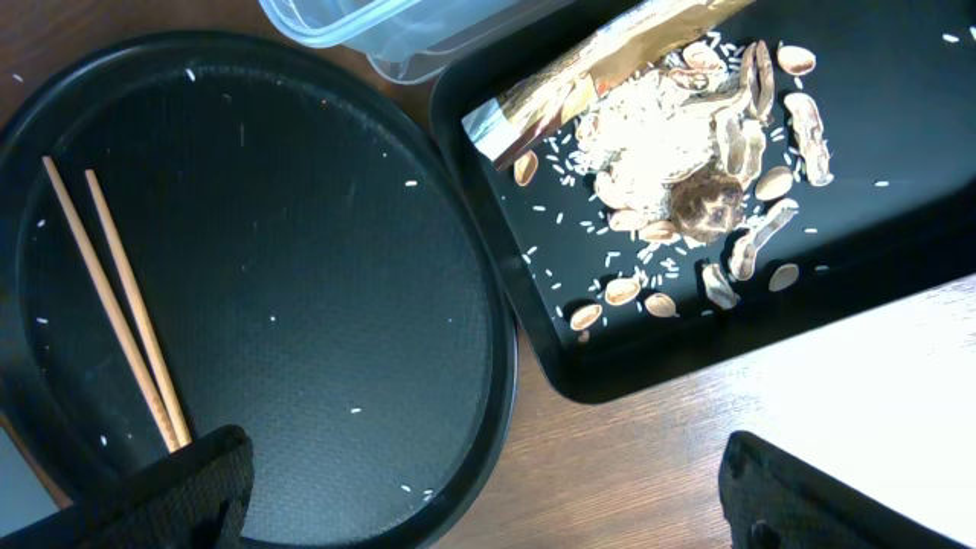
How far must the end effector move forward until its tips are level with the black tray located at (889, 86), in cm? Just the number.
18.8
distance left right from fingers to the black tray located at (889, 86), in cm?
19.9 to the right
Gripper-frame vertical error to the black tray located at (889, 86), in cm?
5.5 up
